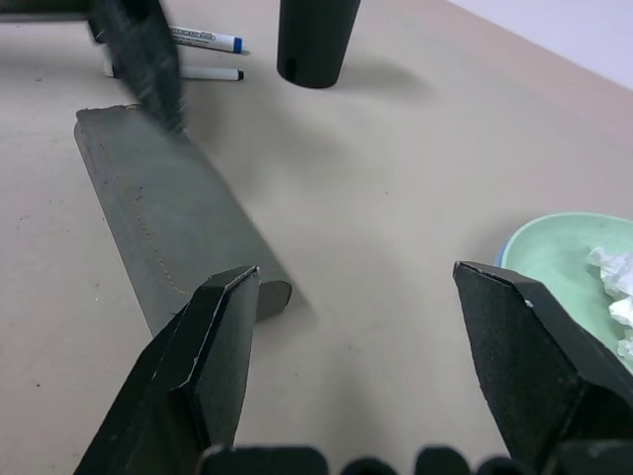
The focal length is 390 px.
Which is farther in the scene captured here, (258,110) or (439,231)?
(258,110)

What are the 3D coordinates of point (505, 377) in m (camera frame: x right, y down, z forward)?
(0.038, 0.027, 0.076)

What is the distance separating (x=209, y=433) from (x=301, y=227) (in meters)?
0.16

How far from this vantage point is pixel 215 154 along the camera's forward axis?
24.8 centimetres

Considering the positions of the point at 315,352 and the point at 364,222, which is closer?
the point at 315,352

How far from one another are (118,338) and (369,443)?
0.346ft

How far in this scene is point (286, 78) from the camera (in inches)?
13.68

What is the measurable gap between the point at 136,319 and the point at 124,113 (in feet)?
0.41

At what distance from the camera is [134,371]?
6.3cm

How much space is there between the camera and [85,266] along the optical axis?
0.574 feet

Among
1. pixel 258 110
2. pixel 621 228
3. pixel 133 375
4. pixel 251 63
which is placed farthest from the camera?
pixel 251 63

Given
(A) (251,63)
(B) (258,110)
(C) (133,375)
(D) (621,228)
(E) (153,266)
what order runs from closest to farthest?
1. (C) (133,375)
2. (E) (153,266)
3. (D) (621,228)
4. (B) (258,110)
5. (A) (251,63)

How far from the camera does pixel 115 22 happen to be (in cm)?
17.6

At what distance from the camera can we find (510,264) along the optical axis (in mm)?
193

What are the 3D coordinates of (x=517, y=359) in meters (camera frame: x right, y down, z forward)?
(0.039, 0.023, 0.072)

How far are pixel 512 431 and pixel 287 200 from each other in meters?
0.17

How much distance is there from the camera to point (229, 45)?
364 mm

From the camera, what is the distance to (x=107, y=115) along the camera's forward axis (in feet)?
0.71

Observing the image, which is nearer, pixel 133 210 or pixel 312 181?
pixel 133 210

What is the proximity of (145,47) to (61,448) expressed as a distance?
0.555 feet

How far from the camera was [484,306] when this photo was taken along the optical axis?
8.6cm

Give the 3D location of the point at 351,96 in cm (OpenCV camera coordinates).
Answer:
(3.7, -12.7, 35.1)
